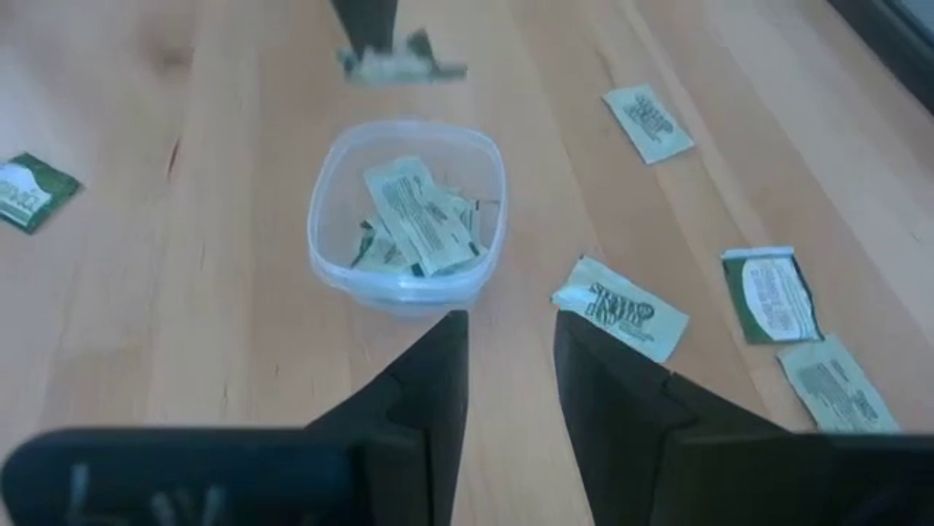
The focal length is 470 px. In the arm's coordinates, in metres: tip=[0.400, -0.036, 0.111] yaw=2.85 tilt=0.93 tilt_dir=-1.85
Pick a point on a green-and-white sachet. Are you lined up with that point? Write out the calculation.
Green-and-white sachet: pixel (599, 294)
Going straight down, the gripper lands at: (493, 445)
Offset right in the image ≈ 0.055 m
Offset up in the image ≈ 0.073 m
Image right, in the arm's axes = (cos(yaw), sin(yaw)) = (cos(2.85), sin(2.85)) = (-0.958, 0.287)
Image up, in the arm's axes = (-sin(yaw), cos(yaw)) = (-0.287, -0.958)
Move = offset right × image right + offset up × image up = 0.055 × (-0.958, 0.287) + 0.073 × (-0.287, -0.958) = (-0.074, -0.054) m
Goal = tip + move = (0.400, -0.036) + (-0.074, -0.054) = (0.326, -0.090) m
Length of the move = √((-0.074)² + (-0.054)²) = 0.092 m
Lined up (within 0.02 m)? 0.092 ≥ 0.02, so no
